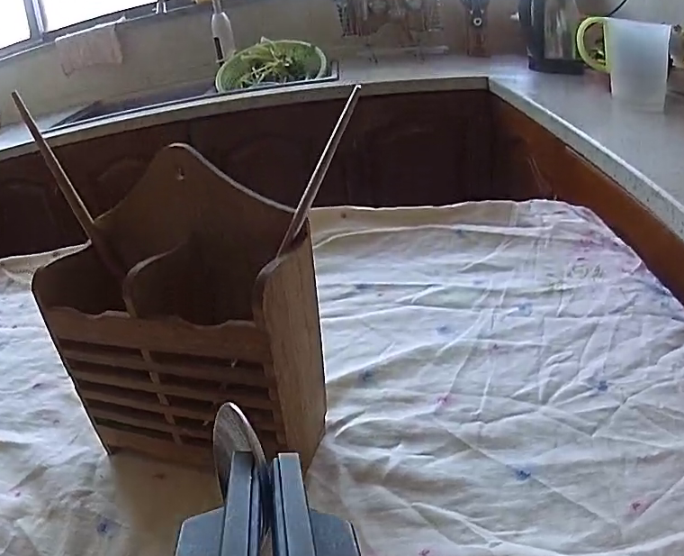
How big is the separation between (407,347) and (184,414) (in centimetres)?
18.5

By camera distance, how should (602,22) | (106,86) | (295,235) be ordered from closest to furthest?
1. (295,235)
2. (602,22)
3. (106,86)

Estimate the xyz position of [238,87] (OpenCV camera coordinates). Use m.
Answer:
(-0.265, -0.518, 1.424)

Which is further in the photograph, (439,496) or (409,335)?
(409,335)

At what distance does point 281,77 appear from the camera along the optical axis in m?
1.413

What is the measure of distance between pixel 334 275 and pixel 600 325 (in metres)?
0.248

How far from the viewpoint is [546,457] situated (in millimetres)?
308

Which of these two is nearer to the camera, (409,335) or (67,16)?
(409,335)

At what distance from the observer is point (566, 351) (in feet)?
1.293

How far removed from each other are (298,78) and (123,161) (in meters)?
0.502

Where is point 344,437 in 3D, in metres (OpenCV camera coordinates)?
(0.003, 0.100, 0.342)

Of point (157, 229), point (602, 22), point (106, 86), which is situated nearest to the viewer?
point (157, 229)

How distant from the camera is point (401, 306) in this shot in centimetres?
47.1

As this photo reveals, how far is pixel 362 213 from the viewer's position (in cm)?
59.3

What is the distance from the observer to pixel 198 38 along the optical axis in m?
1.639

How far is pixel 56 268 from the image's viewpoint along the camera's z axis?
0.966ft

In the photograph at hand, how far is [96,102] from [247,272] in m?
1.663

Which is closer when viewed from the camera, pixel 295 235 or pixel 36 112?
pixel 295 235

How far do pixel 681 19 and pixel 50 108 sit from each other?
199.7cm

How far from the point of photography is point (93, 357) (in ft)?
0.964

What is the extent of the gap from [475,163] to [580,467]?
1.084 metres

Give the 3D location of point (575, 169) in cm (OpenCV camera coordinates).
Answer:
(35.7, -16.6, 78.0)

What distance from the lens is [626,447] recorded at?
305 millimetres
